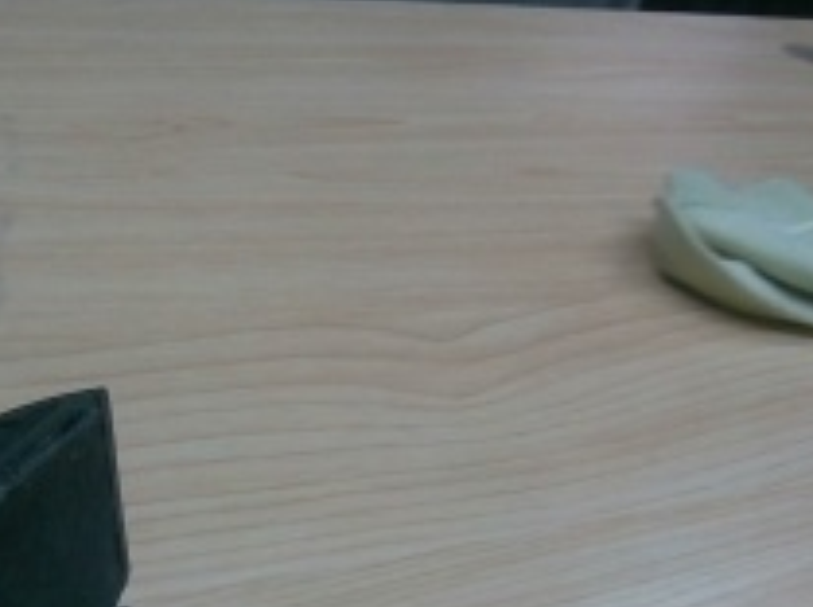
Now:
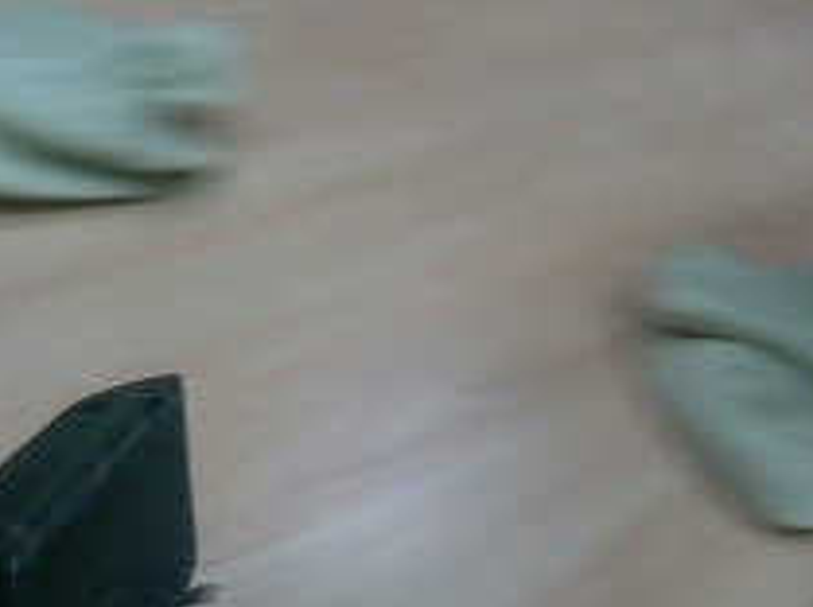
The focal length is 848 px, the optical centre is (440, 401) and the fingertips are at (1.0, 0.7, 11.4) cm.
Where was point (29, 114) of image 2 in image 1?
[790, 263]
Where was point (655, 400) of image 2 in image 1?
out of view
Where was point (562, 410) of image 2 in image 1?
out of view
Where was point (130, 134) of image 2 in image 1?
out of view
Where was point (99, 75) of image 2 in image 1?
out of view
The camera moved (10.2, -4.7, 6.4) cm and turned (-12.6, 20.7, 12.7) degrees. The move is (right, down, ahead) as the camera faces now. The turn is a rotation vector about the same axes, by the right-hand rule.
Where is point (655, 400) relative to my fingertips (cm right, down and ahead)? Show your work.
In image 1: out of view, so can't triangulate
Estimated depth: about 20.9 cm
Right of the camera = (x - centre x) * depth / focal length = (655 - 440) * 20.9 / 848 = 5.3 cm
Down from the camera = (y - centre y) * depth / focal length = (400 - 401) * 20.9 / 848 = 0.0 cm
From the fingertips = (right, down, depth) - fingertips = (5.3, 0.0, 20.9) - (1.0, 0.7, 11.4) = (4.3, -0.7, 9.5) cm
Is that point where the fingertips would close? no
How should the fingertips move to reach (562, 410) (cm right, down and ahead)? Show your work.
In image 1: out of view, so can't triangulate
Estimated depth: about 20.0 cm
Right of the camera = (x - centre x) * depth / focal length = (562 - 440) * 20.0 / 848 = 2.9 cm
Down from the camera = (y - centre y) * depth / focal length = (410 - 401) * 20.0 / 848 = 0.2 cm
From the fingertips = (right, down, depth) - fingertips = (2.9, 0.2, 20.0) - (1.0, 0.7, 11.4) = (1.9, -0.5, 8.6) cm
Is that point where the fingertips would close? no
